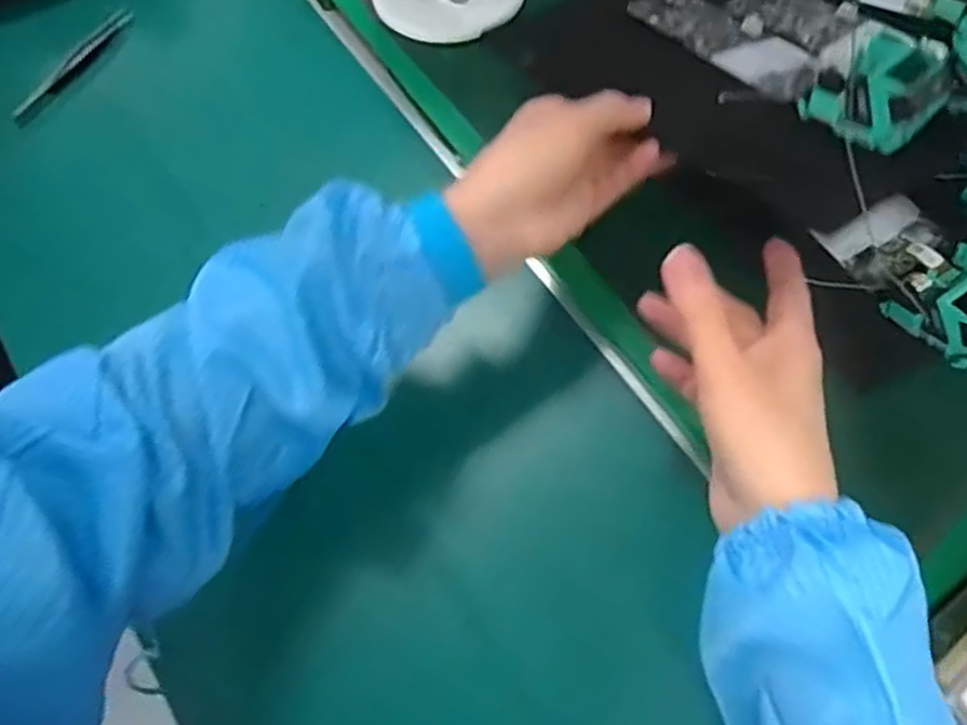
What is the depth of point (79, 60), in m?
0.594
